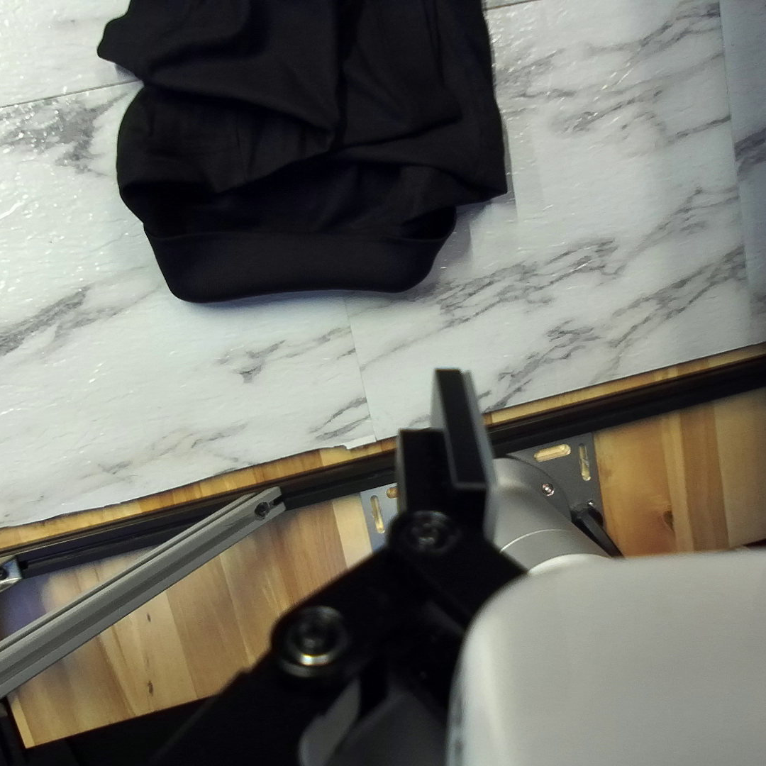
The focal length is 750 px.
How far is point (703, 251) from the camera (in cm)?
56.6
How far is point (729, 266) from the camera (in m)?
0.572
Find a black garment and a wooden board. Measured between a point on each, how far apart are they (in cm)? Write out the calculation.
Black garment: at (311, 128), depth ≈ 48.0 cm
Wooden board: at (727, 472), depth ≈ 61.1 cm
Gap in the image plane ≈ 40.5 cm
Depth gap = 61.1 - 48.0 = 13.1 cm
Distance = √(gap in the image plane² + depth gap²) = √(40.5² + 13.1²) = 42.6 cm
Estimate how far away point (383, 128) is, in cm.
48.2
